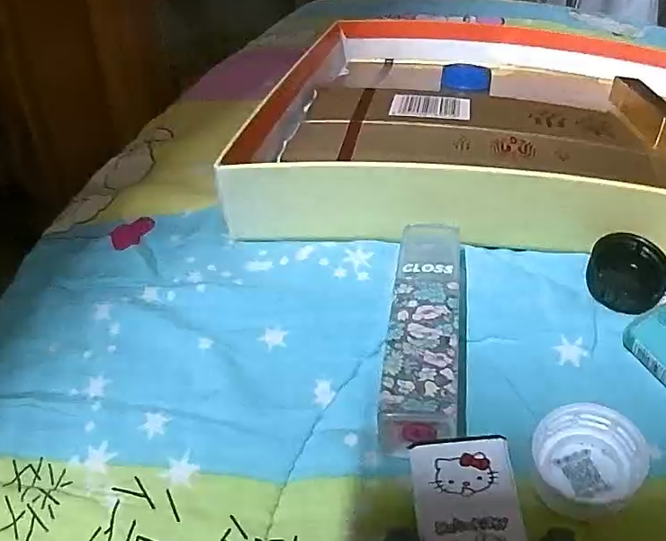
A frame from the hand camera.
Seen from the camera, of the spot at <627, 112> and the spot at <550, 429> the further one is the spot at <627, 112>.
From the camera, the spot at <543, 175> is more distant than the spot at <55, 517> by 0.047 m.
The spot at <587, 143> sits 0.256 m from the camera.
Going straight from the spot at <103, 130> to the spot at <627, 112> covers 0.304 m.
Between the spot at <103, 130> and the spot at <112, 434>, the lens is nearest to the spot at <112, 434>.
